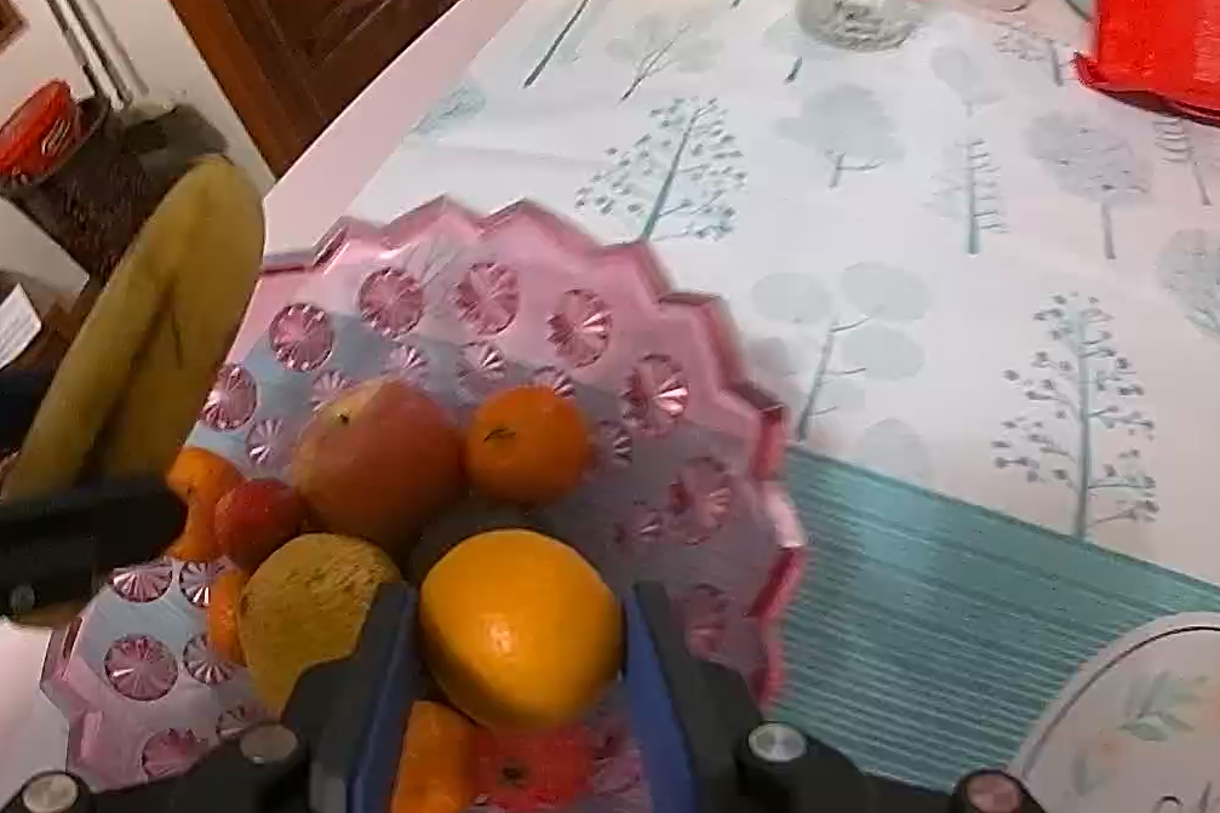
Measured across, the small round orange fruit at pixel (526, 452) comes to 4.3 cm.
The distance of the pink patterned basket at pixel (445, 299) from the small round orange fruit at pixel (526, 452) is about 9.0 cm.
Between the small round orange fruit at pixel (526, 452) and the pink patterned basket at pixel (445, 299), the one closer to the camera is the small round orange fruit.
